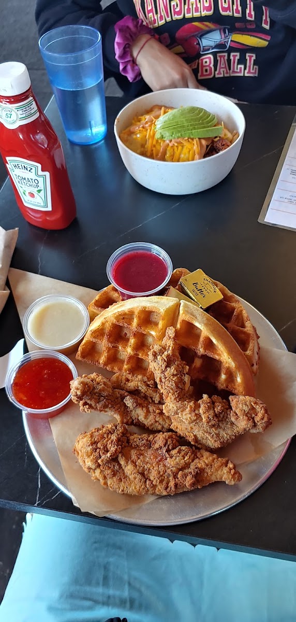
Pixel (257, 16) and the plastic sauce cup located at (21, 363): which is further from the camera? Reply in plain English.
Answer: Pixel (257, 16) is deeper.
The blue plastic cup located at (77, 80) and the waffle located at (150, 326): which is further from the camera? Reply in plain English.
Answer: The blue plastic cup is deeper.
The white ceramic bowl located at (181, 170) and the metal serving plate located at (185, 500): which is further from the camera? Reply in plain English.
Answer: The white ceramic bowl is deeper.
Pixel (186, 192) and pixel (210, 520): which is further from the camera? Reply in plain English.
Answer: Pixel (186, 192) is deeper.
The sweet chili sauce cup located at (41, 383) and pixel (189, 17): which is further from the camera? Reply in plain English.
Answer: Pixel (189, 17) is deeper.
